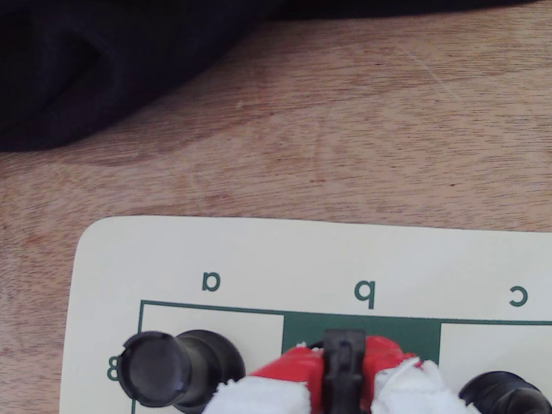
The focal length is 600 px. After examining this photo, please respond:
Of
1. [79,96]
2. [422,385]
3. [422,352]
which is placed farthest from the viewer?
[79,96]

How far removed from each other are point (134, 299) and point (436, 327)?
0.249 ft

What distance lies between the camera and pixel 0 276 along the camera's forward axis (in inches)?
6.36

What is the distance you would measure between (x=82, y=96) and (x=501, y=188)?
113mm

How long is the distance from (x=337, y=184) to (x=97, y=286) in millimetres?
69

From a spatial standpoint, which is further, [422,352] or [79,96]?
[79,96]

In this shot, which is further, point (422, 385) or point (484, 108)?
point (484, 108)

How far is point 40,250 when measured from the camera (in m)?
0.161

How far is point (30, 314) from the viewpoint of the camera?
156 millimetres

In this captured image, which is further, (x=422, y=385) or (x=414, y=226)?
(x=414, y=226)

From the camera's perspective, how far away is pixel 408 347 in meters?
0.134

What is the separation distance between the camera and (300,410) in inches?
3.76

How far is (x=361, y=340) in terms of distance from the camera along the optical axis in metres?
0.116

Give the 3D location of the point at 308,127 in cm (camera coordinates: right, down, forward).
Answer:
(0.8, -2.1, 15.4)

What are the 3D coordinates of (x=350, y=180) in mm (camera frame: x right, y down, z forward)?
(18, -7, 148)

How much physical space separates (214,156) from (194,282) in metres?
0.034

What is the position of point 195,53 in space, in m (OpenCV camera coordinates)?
(-0.020, -0.038, 0.142)

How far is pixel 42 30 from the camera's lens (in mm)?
137

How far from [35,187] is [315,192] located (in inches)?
3.32

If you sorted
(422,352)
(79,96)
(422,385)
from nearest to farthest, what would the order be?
(422,385) → (422,352) → (79,96)

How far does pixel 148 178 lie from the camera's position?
0.160 meters

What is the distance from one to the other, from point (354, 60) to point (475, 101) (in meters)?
0.034

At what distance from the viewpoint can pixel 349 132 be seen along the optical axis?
5.98 inches
